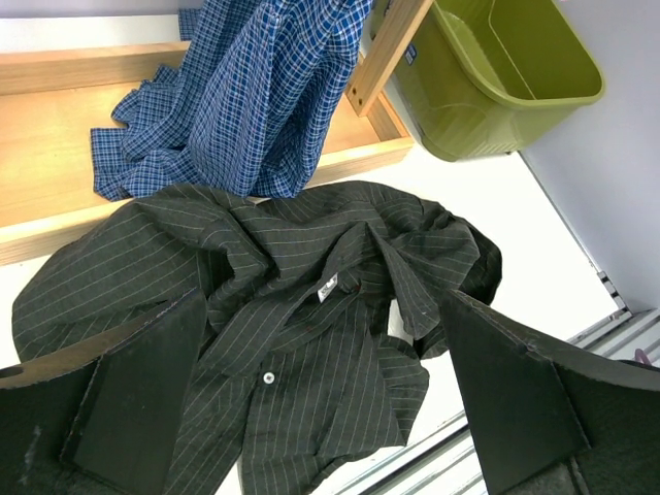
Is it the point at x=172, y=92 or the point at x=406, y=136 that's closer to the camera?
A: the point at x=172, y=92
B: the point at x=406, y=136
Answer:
A
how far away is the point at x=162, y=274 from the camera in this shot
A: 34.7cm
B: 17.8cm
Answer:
A
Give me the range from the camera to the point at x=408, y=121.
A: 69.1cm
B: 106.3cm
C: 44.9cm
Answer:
A
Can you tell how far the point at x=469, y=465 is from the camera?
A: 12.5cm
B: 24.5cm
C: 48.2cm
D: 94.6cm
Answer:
C
